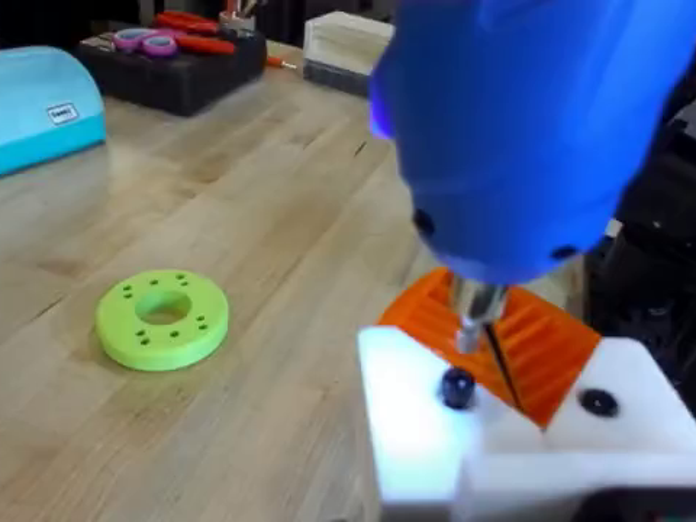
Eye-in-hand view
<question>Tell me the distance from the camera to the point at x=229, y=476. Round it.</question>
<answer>30 centimetres</answer>
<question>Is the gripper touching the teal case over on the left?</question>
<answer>No, it isn't touching it.</answer>
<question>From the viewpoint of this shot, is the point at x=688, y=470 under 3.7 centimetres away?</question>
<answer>no</answer>
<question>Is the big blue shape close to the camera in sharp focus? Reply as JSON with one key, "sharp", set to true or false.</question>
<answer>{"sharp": false}</answer>
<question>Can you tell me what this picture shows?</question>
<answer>A light wooden tabletop holds a lime-green ring with small holes, with a blurry blue shape and a white and orange gripper part up close and boxes and scissors in the background.</answer>
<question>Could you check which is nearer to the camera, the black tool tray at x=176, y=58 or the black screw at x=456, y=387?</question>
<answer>the black screw</answer>
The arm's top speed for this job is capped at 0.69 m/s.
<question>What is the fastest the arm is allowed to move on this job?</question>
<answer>The arm may move at up to 0.69 m/s.</answer>
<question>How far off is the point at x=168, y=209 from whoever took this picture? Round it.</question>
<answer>51 centimetres</answer>
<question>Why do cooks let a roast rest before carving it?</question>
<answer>Resting lets the juices settle back through the meat, so less runs out when it is cut.</answer>
